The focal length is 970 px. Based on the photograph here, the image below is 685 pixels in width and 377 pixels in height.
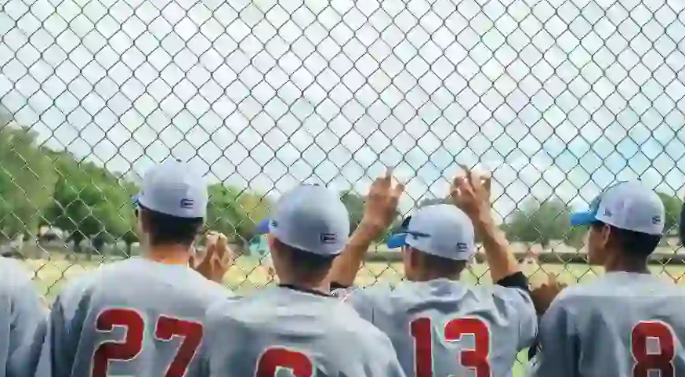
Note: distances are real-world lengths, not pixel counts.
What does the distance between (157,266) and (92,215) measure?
2.96ft

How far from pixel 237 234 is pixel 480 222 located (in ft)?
3.06

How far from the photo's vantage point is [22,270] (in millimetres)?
2866

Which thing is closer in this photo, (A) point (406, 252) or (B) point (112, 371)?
(B) point (112, 371)

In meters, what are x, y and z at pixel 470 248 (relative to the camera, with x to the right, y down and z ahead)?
(0.42, 0.20, 3.21)

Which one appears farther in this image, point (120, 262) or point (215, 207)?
point (215, 207)

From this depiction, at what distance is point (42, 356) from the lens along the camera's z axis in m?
2.72

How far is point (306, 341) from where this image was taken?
260 cm

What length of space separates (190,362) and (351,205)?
0.99m

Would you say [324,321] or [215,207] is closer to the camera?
[324,321]

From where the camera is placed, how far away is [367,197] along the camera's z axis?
132 inches

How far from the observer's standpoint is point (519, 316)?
10.4ft

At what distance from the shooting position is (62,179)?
137 inches

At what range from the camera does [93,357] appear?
2.68 m

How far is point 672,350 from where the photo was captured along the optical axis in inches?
124

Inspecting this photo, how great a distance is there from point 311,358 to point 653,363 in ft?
4.01

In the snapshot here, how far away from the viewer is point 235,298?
2.72 meters

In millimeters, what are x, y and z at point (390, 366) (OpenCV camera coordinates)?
(135, 497, 2693)

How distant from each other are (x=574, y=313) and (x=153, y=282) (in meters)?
1.38

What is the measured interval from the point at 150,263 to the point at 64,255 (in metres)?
1.36

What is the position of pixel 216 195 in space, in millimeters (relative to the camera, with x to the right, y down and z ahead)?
(-446, 25, 3426)
